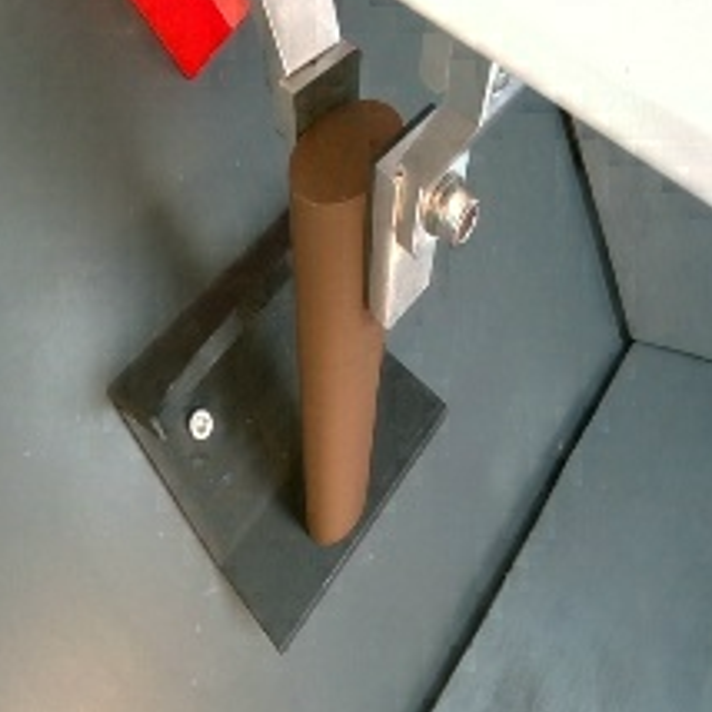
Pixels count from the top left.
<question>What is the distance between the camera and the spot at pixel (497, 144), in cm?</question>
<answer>33.8 cm</answer>
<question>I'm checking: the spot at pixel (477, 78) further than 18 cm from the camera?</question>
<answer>No</answer>
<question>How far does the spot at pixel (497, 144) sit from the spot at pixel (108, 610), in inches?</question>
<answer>11.6 in</answer>
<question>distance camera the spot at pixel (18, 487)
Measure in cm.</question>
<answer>18.9 cm</answer>
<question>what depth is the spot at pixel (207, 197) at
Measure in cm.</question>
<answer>22.8 cm</answer>
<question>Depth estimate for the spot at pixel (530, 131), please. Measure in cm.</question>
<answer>35.8 cm</answer>
